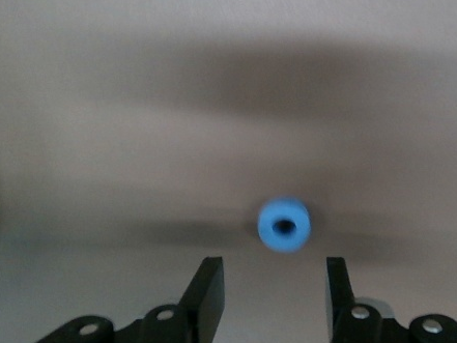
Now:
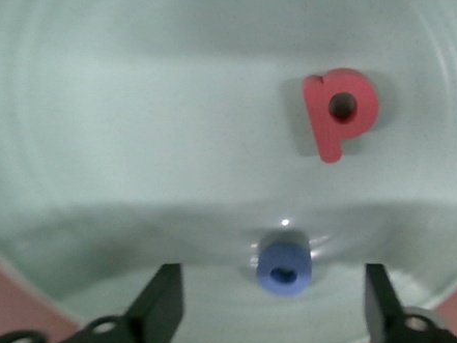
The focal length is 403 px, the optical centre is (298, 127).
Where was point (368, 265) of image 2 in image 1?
on the gripper
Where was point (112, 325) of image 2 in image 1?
on the gripper
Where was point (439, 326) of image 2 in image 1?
on the gripper
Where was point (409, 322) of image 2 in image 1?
on the gripper
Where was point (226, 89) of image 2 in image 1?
out of view
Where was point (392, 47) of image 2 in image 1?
out of view
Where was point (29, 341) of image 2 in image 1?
on the gripper
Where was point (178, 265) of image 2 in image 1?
on the gripper
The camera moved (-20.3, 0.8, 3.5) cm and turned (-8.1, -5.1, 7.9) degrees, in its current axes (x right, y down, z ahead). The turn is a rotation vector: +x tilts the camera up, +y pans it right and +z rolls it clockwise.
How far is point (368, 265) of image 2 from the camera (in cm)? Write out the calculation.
Same point in image 1: it moves with the camera, so can't triangulate
Estimated depth ~ 15.1 cm
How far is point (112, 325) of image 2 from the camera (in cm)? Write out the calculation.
Same point in image 1: it moves with the camera, so can't triangulate
Estimated depth ~ 11.0 cm
